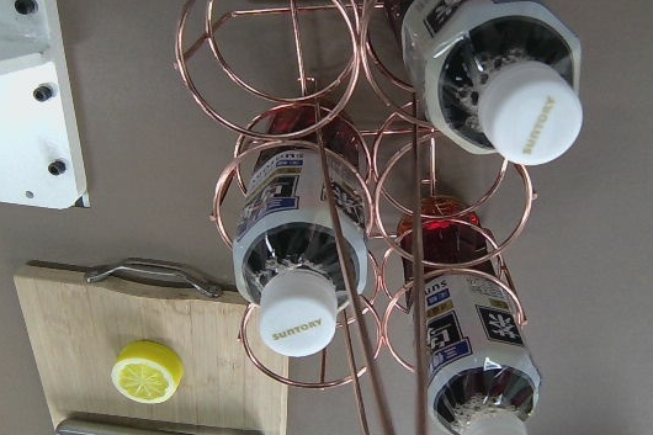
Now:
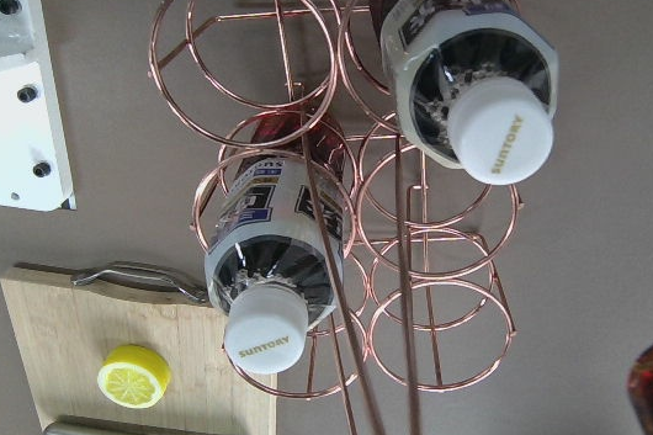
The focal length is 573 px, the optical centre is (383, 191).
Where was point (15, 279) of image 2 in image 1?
[28, 277]
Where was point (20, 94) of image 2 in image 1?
[36, 93]
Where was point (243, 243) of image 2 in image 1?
[272, 230]
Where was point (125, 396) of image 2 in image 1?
[138, 391]
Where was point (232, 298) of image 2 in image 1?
[262, 284]
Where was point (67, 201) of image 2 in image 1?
[80, 199]
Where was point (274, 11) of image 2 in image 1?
[288, 7]
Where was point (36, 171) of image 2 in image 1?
[51, 170]
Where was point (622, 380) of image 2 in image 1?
[627, 367]
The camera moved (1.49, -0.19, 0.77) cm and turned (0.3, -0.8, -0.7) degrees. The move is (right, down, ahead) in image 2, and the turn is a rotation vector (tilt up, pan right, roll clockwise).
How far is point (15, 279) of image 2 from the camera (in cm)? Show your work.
Same point in image 1: (28, 277)
Lens distortion: small
Corrected for the turn = (28, 277) rotated by (-0.3, 0.8, 0.7) degrees = (38, 275)
Parallax in x = 38 - 15 = 23 px
Pixels from centre = 38 - 383 = -345 px
Depth = (focal length * move right - pixels from centre * move ahead) / parallax = (573 * 1.49 - (-345) * 0.77) / 23 = (853.77 - (-265.65)) / 23 = 1119.42 / 23 = 48.7 cm
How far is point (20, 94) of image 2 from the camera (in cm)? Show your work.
Same point in image 1: (36, 93)
Lens distortion: small
Corrected for the turn = (36, 93) rotated by (-0.3, 0.8, 0.7) degrees = (48, 93)
Parallax in x = 48 - 20 = 28 px
Pixels from centre = 48 - 383 = -335 px
Depth = (focal length * move right - pixels from centre * move ahead) / parallax = (573 * 1.49 - (-335) * 0.77) / 28 = (853.77 - (-257.95)) / 28 = 1111.72 / 28 = 39.7 cm
